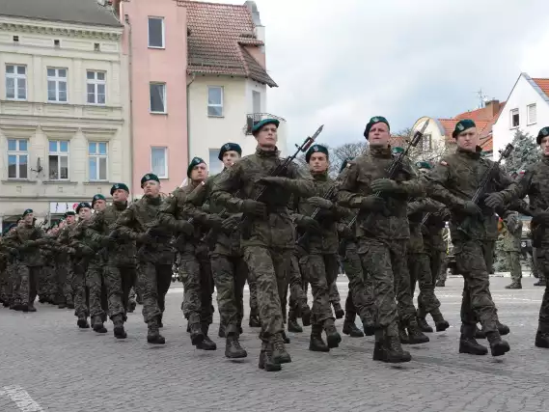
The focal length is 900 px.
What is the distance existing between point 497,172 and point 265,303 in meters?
2.77

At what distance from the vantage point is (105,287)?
1326 cm

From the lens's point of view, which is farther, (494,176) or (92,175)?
(92,175)

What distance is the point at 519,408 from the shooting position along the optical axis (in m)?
6.33

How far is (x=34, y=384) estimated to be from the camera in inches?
328

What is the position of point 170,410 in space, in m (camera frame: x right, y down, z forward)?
(-0.78, 1.54, 6.78)

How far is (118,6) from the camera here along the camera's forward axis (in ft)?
145

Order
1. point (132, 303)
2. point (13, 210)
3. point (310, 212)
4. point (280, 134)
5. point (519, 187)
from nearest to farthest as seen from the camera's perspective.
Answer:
1. point (519, 187)
2. point (310, 212)
3. point (132, 303)
4. point (13, 210)
5. point (280, 134)

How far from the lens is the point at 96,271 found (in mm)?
13435

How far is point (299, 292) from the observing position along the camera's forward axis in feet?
40.3

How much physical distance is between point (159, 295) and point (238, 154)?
7.80 feet

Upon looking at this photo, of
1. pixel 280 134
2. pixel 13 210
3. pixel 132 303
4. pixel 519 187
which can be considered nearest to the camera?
pixel 519 187

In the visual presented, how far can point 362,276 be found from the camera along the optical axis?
426 inches

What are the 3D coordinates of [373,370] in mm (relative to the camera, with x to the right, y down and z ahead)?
(918, 1515, 8293)

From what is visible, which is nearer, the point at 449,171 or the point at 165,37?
the point at 449,171

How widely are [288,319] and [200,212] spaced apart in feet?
10.4

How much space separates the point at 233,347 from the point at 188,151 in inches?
1384

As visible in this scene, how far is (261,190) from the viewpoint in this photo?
28.8ft

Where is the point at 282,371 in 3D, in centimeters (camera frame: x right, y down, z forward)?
(7, 155, 841)

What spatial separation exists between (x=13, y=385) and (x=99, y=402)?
4.87ft

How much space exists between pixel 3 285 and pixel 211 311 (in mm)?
13262

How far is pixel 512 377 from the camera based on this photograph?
760 centimetres

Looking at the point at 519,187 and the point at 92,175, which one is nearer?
the point at 519,187
